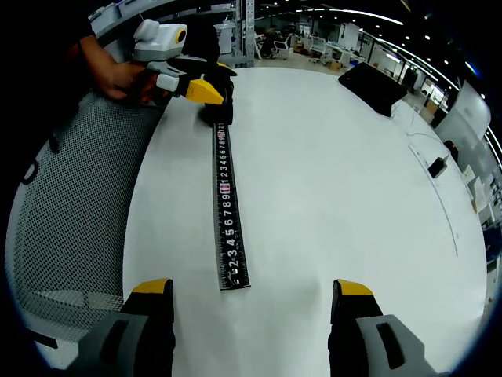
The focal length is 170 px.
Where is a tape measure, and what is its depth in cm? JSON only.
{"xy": [234, 278], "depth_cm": 13.0}
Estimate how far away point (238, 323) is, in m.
0.12
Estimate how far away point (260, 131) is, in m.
0.24
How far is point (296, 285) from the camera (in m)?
0.14
